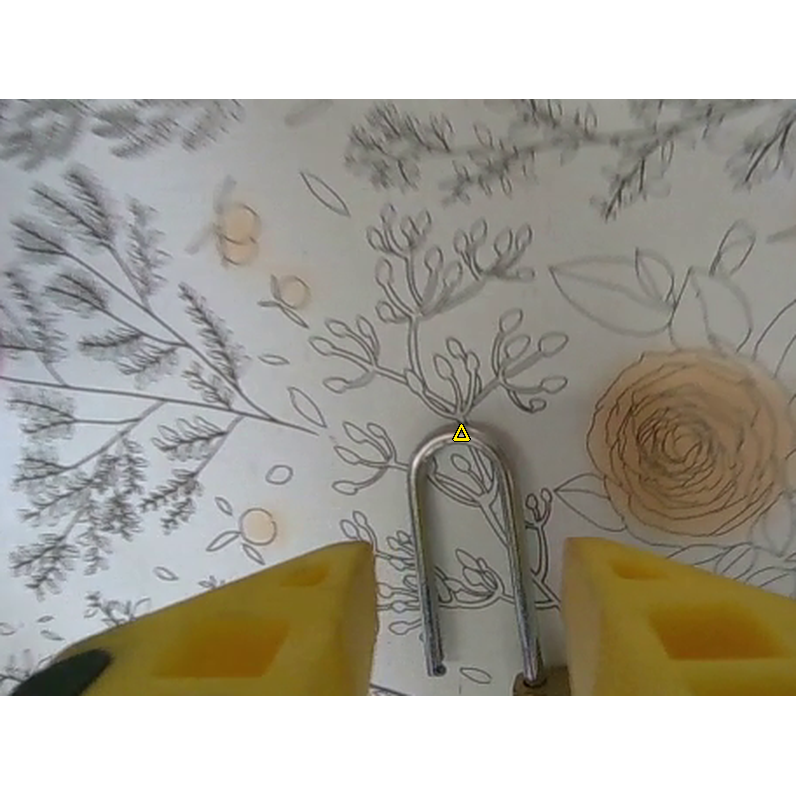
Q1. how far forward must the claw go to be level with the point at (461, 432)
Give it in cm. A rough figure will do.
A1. 5

